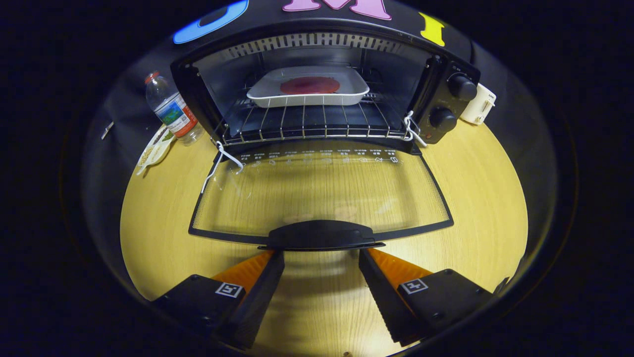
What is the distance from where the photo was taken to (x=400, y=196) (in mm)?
180

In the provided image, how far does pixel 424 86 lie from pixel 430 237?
0.21m

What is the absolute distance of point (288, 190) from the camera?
0.598ft

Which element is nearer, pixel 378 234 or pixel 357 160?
pixel 378 234

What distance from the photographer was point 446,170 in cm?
19.8

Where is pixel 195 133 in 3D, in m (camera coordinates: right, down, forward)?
(-0.239, -0.103, 0.218)

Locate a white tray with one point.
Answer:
[307,91]

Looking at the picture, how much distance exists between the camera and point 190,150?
0.675 ft

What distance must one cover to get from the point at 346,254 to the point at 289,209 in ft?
0.27

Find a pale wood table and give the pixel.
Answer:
(476, 198)

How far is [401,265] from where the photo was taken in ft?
0.31

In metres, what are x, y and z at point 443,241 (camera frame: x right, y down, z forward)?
(0.161, 0.091, 0.148)

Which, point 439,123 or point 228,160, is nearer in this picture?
point 439,123

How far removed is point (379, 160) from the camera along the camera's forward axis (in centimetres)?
20.7

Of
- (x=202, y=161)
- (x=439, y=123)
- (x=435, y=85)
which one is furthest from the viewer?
(x=202, y=161)

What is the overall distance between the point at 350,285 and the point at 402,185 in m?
0.15

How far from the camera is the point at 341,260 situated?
0.14m

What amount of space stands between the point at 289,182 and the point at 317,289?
0.14 meters

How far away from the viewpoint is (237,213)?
166 mm
